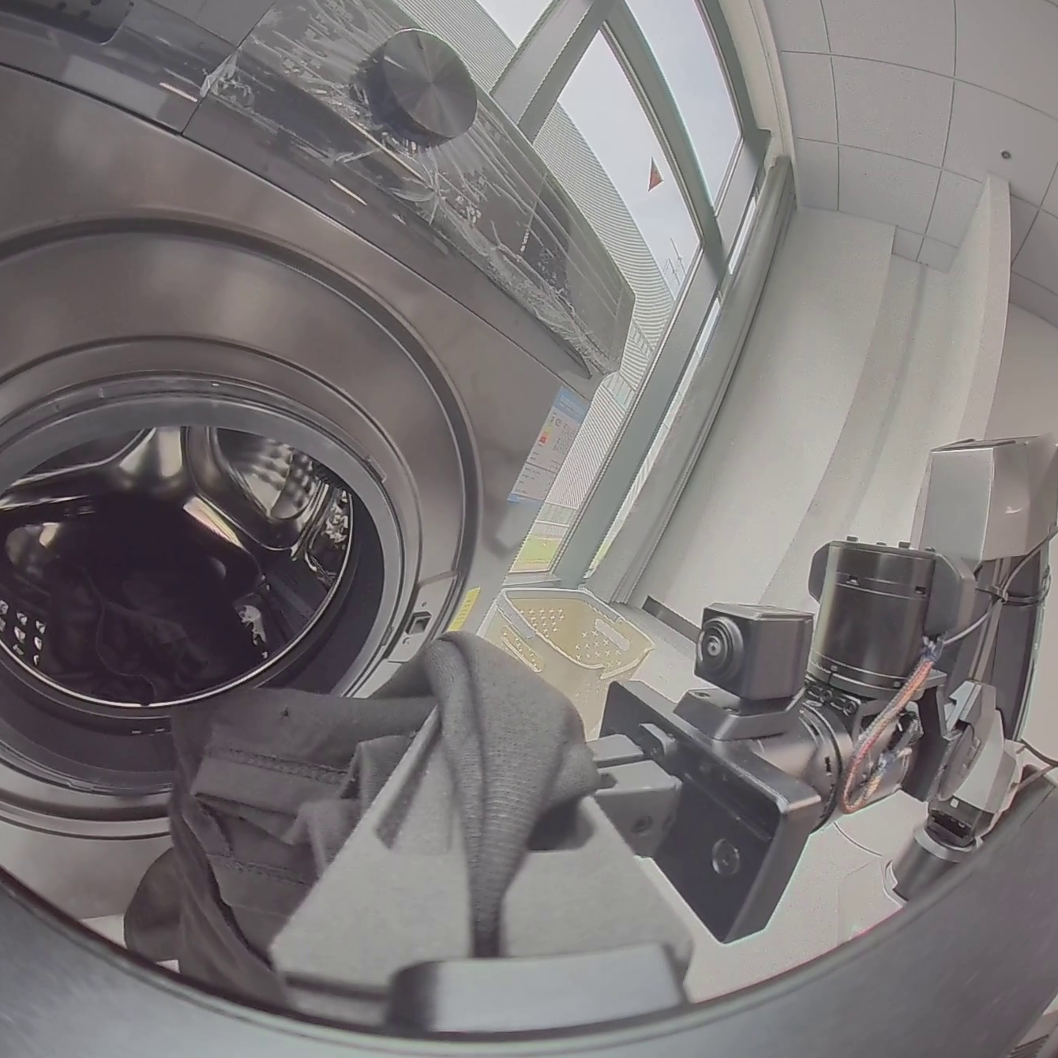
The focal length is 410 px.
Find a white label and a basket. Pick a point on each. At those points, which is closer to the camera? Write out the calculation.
White label: pixel (550, 448), depth ≈ 37.9 cm
Basket: pixel (593, 646), depth ≈ 100.4 cm
Depths: 37.9 < 100.4
Answer: white label
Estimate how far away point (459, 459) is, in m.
0.303
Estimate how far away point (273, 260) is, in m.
0.161
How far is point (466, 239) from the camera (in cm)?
21.2
